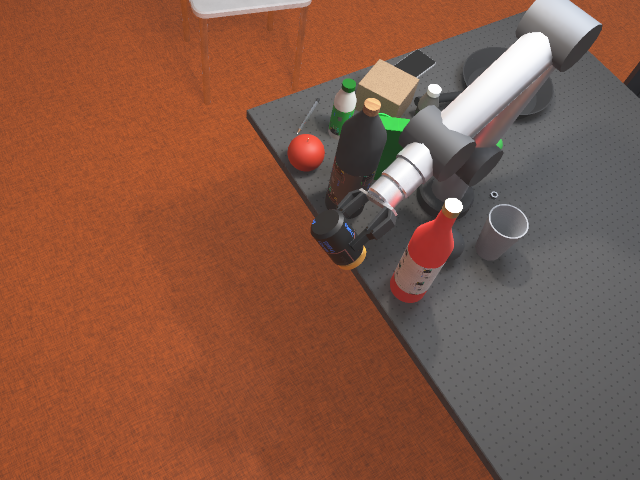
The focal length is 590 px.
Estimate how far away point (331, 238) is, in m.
1.017
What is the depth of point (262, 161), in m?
2.340
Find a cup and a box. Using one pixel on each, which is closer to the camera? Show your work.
Cup: at (506, 225), depth ≈ 126.7 cm
Box: at (387, 89), depth ≈ 139.9 cm
Compare the depths: 126.7 < 139.9
Closer to the camera: cup
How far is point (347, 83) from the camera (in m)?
1.287
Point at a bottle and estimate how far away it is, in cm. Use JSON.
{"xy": [342, 107], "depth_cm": 131.8}
